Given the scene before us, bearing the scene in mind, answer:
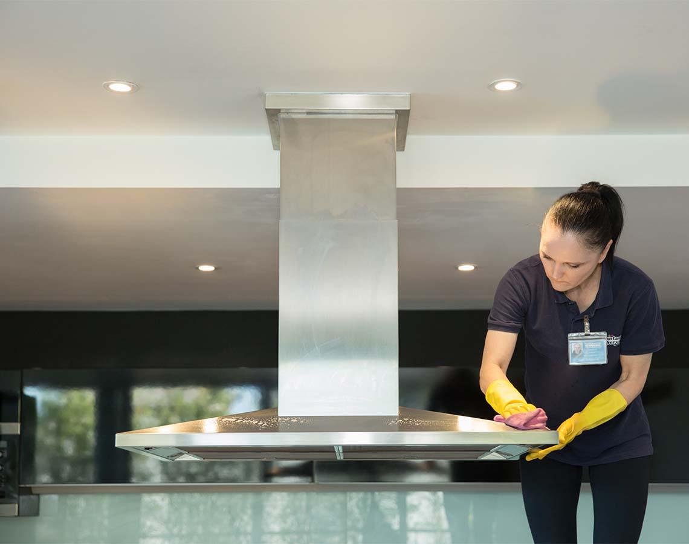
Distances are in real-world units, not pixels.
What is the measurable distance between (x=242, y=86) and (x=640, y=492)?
1484 mm

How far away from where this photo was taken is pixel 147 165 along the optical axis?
2.73 m

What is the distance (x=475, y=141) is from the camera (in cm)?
275

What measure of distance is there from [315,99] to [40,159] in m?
0.94

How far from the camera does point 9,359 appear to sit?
5246mm

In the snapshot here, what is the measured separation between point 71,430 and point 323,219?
290 centimetres

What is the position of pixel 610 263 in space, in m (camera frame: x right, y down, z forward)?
(0.67, -0.02, 2.18)

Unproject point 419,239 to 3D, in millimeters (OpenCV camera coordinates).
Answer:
(300, -130, 3467)

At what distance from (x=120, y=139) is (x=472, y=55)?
120 cm

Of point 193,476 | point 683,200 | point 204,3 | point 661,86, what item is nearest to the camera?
point 204,3

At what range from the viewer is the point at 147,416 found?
475 cm

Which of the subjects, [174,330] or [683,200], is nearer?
[683,200]

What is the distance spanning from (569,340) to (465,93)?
743 mm

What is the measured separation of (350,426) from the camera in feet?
6.95

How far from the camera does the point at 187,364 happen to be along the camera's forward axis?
17.1 ft

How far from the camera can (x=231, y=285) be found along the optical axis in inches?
177

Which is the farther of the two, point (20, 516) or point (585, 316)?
point (20, 516)

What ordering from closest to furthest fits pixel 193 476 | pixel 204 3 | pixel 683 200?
pixel 204 3 < pixel 683 200 < pixel 193 476

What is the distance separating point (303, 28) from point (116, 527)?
3.89 meters

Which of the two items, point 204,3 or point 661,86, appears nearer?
point 204,3

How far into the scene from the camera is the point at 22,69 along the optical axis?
2242 millimetres

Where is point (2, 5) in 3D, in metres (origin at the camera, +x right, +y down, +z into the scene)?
(-0.76, -0.59, 1.91)

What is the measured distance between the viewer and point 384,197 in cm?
244
